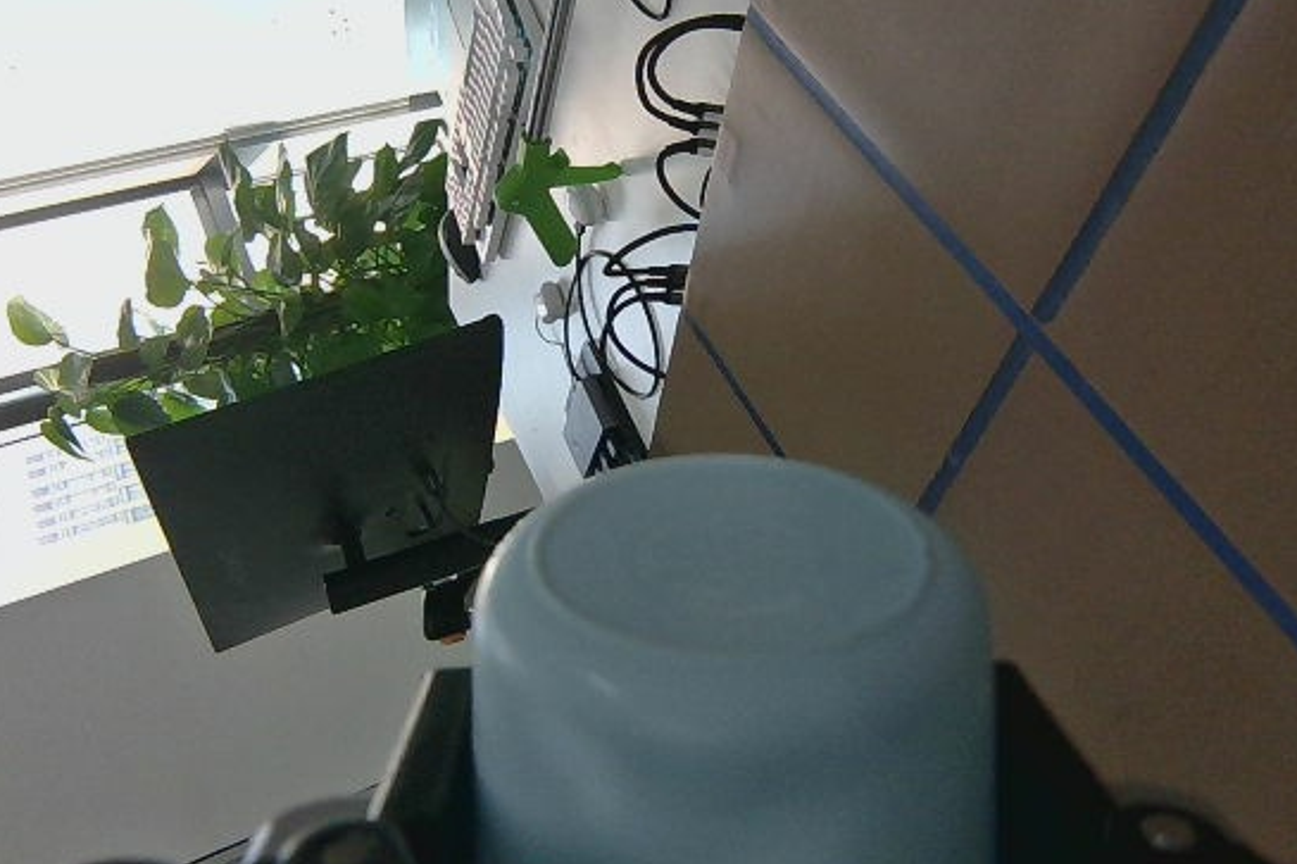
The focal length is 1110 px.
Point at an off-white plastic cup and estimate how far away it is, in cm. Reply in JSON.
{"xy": [736, 662], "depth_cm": 10.3}
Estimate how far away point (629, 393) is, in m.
1.12
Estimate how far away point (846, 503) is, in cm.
13.1
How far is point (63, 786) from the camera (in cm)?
213.5
